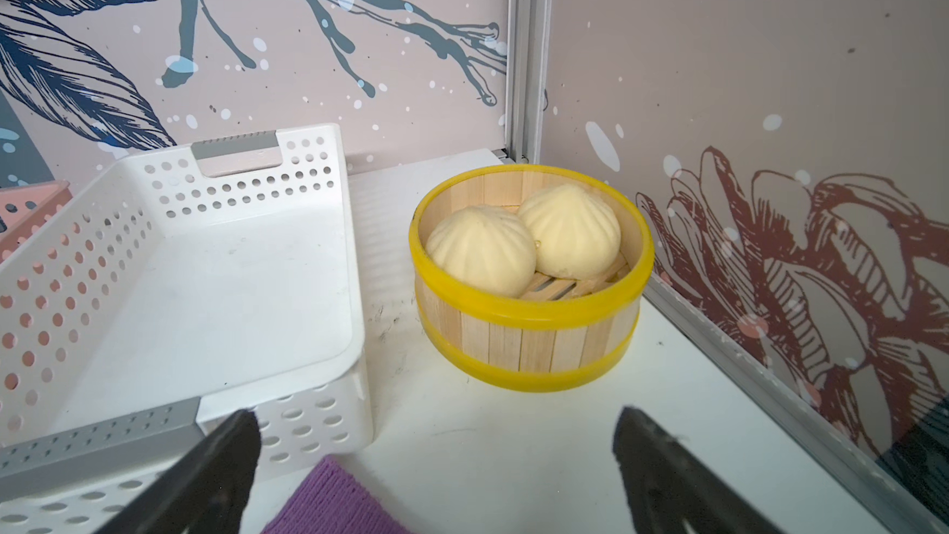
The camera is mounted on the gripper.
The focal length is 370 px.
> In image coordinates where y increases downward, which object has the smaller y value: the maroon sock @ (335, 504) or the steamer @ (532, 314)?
the steamer
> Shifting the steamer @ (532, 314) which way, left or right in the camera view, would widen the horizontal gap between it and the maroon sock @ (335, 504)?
right
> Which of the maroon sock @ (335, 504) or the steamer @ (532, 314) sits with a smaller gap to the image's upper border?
the steamer
